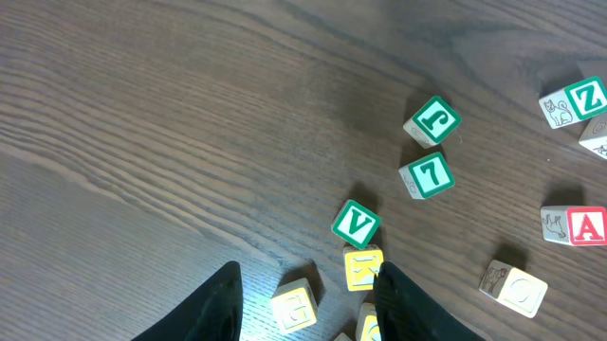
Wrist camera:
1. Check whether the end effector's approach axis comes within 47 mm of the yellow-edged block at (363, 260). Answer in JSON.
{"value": false}
